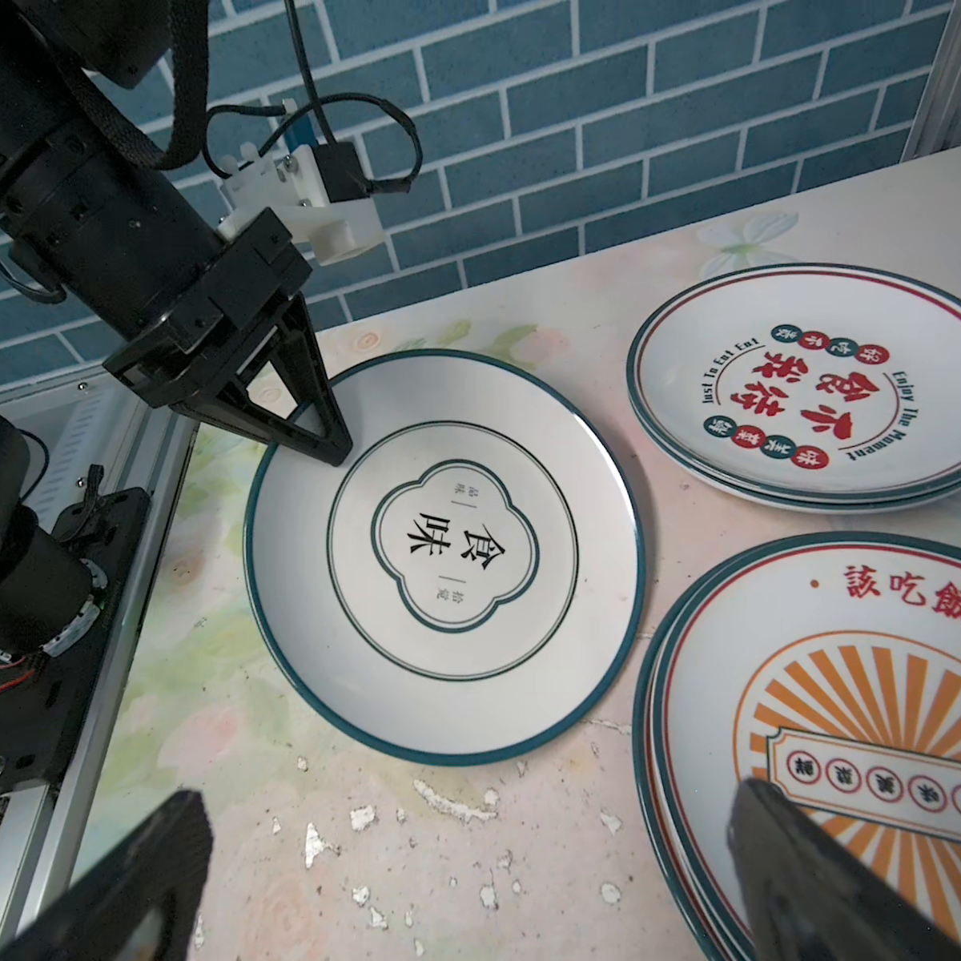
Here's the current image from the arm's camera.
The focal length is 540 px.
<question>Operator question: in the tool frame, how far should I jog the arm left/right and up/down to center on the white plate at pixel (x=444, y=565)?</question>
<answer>Aligning the claw with the white plate at pixel (x=444, y=565) in the tool frame takes 0.5 centimetres left and 6.4 centimetres down.</answer>
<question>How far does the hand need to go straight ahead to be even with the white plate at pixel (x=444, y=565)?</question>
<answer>The white plate at pixel (x=444, y=565) is 17.3 centimetres ahead.</answer>
